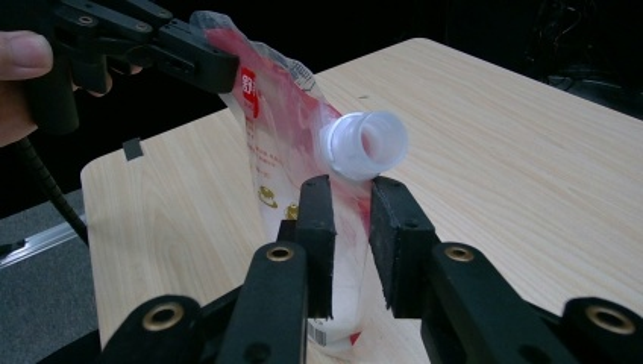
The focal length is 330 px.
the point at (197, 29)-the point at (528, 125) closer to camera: The point at (197, 29).
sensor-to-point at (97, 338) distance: 35.2cm.
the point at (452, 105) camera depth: 44.6cm.
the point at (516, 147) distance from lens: 37.5cm.
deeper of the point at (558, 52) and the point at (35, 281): The point at (558, 52).
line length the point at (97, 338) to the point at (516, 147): 50.9cm.
